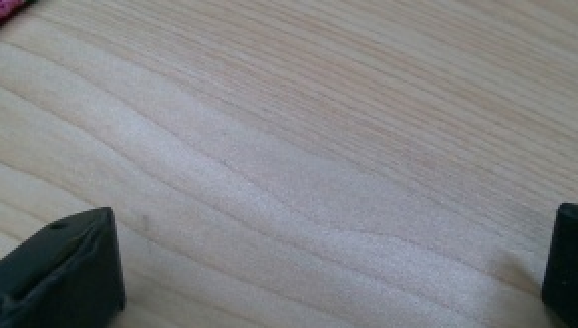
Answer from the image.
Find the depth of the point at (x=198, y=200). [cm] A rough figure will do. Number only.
11
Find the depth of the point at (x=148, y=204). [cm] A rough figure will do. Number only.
11
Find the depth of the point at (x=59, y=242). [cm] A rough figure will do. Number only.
7
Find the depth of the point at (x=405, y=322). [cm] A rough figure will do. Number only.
9
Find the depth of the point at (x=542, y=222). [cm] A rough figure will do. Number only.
10
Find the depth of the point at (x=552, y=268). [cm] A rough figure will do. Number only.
8
